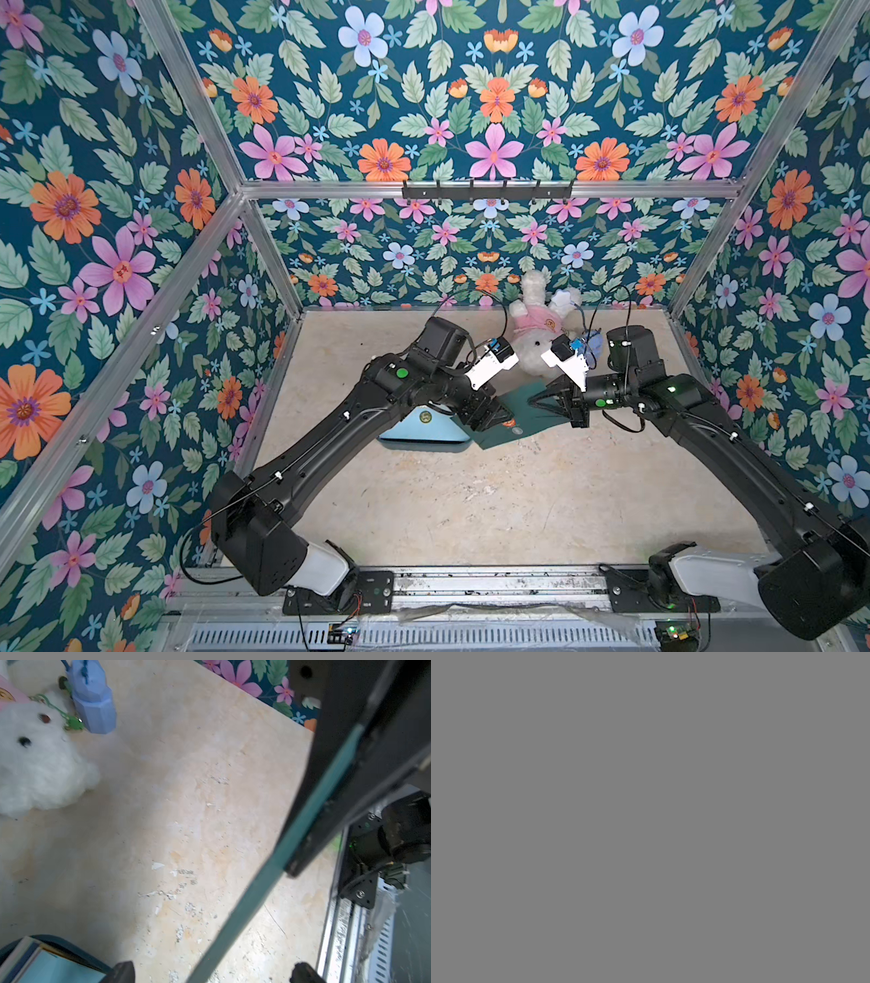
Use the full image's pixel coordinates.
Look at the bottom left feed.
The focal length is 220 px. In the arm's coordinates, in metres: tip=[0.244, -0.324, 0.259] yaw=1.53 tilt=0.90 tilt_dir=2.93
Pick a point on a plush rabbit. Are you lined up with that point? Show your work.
Plush rabbit: pixel (20, 759)
Where the gripper would land if lowered vertically: (180, 958)
Gap right in the image ≈ -0.205 m
Gap up in the image ≈ 0.202 m
Image right, in the arm's axes = (cos(yaw), sin(yaw)) = (cos(1.53), sin(1.53)) = (0.041, 0.999)
Image up, in the arm's axes = (-sin(yaw), cos(yaw)) = (-0.999, 0.041)
Move = gap right × image right + gap up × image up = -0.205 × (0.041, 0.999) + 0.202 × (-0.999, 0.041) = (-0.210, -0.197) m
Goal = tip + move = (0.244, -0.324) + (-0.210, -0.197) = (0.034, -0.521) m
Distance to move = √((-0.210)² + (-0.197)²) = 0.288 m
Lined up (within 0.02 m)? 0.288 ≥ 0.02, so no
